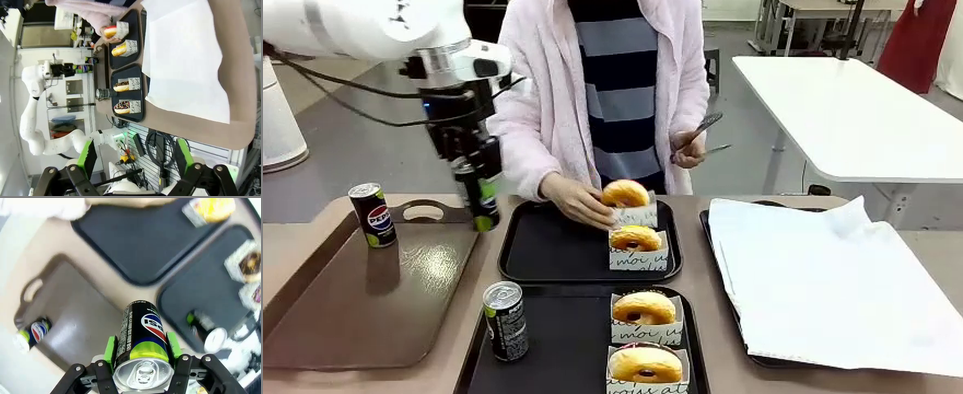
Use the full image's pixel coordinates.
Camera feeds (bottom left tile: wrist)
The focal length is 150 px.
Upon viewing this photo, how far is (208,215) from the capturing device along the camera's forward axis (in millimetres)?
214

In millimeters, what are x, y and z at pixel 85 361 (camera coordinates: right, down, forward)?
(-133, 188, 397)

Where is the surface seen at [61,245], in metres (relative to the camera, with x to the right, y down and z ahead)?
(-0.158, -0.121, 0.302)

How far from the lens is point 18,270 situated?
0.32 metres

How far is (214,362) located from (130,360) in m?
0.07

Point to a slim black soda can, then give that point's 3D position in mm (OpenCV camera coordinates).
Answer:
[141,339], at (10, 36, 126)

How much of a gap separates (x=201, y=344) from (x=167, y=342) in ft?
1.00

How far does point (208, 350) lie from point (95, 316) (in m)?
0.27

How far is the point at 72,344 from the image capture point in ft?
1.24

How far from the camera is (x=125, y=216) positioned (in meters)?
0.28

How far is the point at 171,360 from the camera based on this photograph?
0.385 feet

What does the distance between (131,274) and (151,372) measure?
0.784ft

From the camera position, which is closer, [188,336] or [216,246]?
[216,246]

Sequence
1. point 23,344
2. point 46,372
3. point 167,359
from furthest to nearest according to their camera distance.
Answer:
point 46,372 → point 23,344 → point 167,359

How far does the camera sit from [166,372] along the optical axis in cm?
10.9

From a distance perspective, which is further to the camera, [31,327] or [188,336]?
[188,336]

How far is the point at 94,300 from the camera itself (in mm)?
338

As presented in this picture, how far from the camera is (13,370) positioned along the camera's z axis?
448 mm
